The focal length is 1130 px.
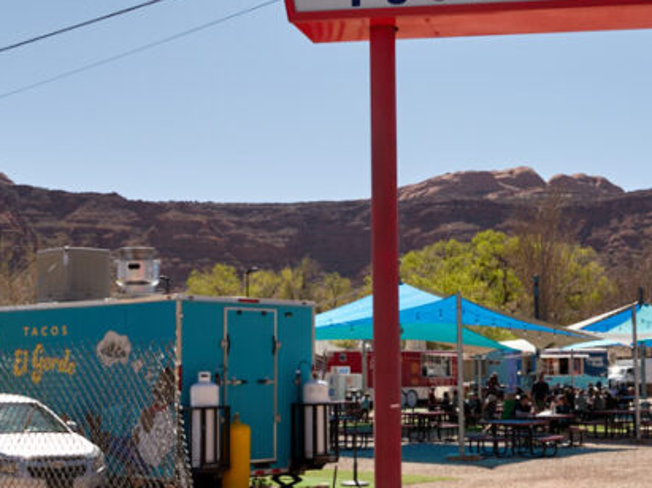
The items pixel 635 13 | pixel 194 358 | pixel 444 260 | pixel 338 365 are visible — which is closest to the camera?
pixel 635 13

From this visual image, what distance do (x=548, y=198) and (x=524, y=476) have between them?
54444 millimetres

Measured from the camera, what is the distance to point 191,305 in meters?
14.1

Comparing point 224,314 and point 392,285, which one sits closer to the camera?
point 392,285

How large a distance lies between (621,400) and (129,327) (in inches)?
707

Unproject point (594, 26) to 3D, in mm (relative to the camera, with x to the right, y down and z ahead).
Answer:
(1672, -1363, 6930)

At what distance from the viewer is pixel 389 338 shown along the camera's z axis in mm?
6754

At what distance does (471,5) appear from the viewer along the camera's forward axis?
674cm

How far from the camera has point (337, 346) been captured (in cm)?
4200

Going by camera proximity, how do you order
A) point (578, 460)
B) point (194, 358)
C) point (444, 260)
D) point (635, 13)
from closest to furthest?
point (635, 13), point (194, 358), point (578, 460), point (444, 260)

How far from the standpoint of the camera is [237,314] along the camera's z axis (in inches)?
580

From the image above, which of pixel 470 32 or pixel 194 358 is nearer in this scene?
pixel 470 32

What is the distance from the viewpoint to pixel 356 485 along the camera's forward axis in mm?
16046

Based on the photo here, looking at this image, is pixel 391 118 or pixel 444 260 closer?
pixel 391 118

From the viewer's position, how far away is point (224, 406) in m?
14.3

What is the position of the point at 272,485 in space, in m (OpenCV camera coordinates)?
(-0.74, 3.42, 16.22)

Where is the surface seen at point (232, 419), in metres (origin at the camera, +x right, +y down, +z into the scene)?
(-1.15, 2.20, 14.42)

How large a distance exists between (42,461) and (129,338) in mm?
2451

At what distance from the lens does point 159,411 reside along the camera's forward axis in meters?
13.4

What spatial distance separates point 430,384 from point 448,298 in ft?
46.5

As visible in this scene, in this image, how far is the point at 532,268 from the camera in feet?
217

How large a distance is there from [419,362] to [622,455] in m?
20.2

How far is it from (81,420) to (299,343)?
2.94 metres
